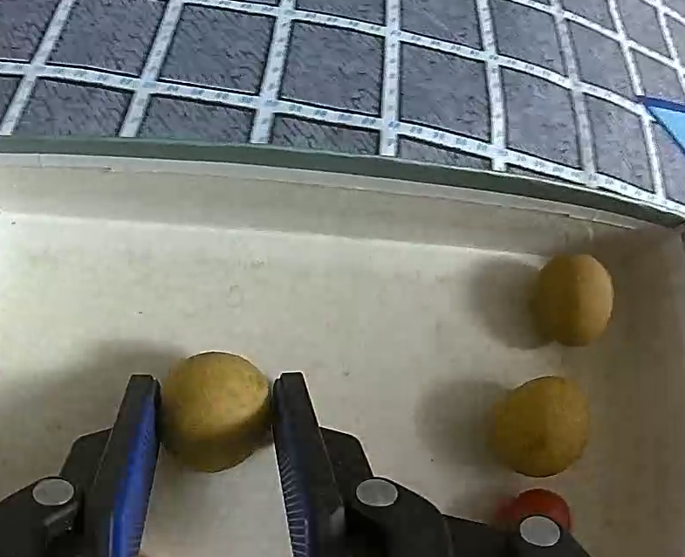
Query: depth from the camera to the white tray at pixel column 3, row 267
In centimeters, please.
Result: That's 12.4 centimeters.
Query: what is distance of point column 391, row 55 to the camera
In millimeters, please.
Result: Its depth is about 178 millimeters.
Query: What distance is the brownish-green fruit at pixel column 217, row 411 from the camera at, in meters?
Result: It's 0.108 meters away.
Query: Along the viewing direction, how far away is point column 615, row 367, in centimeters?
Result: It's about 15.6 centimeters away.
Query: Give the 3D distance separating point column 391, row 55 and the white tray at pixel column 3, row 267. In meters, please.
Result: Roughly 0.144 meters.
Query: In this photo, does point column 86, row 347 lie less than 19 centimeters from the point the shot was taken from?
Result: Yes.
